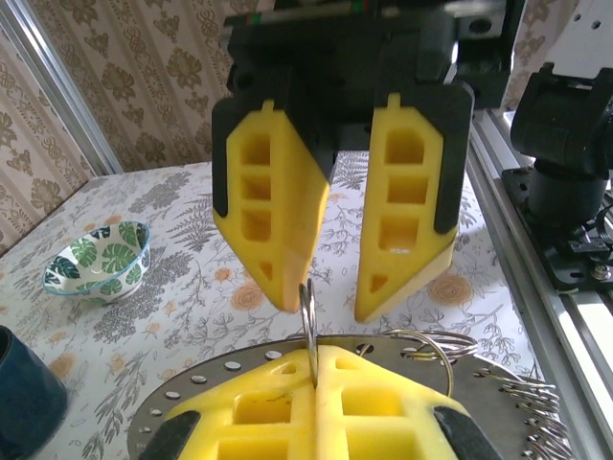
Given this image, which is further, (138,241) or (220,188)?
(138,241)

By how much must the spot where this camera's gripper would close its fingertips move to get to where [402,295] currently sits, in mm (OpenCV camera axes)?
(25, -15, 15)

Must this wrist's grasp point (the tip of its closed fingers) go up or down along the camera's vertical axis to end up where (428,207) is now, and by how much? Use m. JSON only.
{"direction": "up", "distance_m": 0.041}

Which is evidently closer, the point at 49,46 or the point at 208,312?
the point at 208,312

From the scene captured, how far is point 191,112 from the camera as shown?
2.334 ft

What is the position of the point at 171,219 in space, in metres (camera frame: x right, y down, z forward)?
(-0.208, -0.016, 0.561)

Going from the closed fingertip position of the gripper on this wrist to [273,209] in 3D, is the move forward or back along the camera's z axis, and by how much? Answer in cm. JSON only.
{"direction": "forward", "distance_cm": 2.3}

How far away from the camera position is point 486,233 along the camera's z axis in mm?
399

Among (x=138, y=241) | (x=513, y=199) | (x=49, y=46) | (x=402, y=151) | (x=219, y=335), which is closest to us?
(x=402, y=151)

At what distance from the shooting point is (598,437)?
235 mm

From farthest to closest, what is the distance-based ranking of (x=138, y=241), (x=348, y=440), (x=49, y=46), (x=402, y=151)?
(x=49, y=46), (x=138, y=241), (x=402, y=151), (x=348, y=440)

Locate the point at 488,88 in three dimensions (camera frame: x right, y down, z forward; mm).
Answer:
(61, -48, 125)

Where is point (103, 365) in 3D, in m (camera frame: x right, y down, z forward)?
(-0.203, 0.133, 0.364)

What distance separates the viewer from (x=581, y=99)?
0.948 ft

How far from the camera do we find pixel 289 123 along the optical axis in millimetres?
119

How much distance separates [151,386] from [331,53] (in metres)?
0.327

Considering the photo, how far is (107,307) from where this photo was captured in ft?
1.421

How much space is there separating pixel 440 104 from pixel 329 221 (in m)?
0.376

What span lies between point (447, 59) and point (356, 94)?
3.9 cm

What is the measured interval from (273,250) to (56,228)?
65.1cm

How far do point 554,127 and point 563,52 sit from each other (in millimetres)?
59

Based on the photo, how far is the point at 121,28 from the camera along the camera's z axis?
631 mm

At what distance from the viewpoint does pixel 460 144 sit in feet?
0.321

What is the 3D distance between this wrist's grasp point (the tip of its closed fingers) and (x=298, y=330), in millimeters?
265

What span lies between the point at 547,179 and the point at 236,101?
1.093ft

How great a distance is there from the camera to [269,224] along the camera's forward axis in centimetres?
12.4

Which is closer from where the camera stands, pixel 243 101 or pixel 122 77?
pixel 243 101
